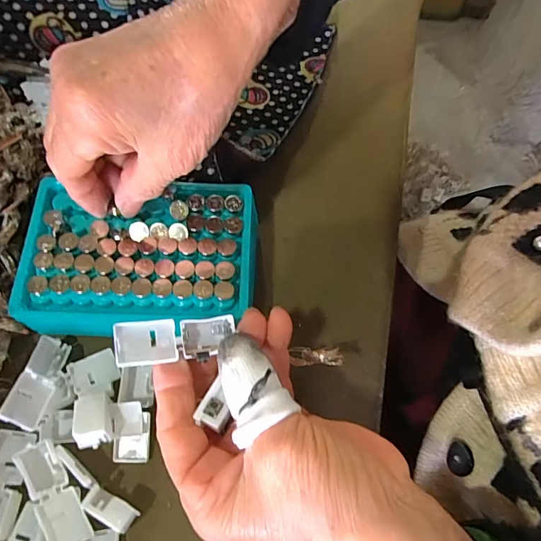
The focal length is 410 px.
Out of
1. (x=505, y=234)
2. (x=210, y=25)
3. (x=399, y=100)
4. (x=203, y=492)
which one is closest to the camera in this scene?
(x=203, y=492)

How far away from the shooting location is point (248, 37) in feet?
0.643

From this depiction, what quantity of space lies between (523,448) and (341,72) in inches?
13.03

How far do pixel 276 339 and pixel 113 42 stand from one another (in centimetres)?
14.9

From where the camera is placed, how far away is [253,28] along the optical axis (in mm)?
197

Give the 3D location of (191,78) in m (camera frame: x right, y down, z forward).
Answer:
(-0.035, -0.081, 0.191)

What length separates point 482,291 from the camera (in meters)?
0.222

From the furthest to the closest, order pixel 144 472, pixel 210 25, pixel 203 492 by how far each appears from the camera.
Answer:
pixel 144 472
pixel 210 25
pixel 203 492

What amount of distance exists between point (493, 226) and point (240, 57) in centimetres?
16.8

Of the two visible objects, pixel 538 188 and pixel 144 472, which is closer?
pixel 144 472

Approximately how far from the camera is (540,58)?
114.7cm

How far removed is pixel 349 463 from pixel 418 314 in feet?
0.663

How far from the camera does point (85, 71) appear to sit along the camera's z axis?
183mm

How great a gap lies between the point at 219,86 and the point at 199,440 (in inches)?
6.21

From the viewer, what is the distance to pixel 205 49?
0.188 metres

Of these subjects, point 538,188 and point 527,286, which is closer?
point 527,286

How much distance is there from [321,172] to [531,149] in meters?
1.276

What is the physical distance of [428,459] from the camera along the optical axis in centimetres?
26.5

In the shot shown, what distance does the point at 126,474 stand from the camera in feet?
0.702

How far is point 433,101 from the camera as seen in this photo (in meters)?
1.573

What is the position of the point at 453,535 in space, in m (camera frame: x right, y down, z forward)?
(0.077, 0.113, 0.162)

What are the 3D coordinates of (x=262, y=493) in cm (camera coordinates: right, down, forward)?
(-0.3, 8.6, 14.7)
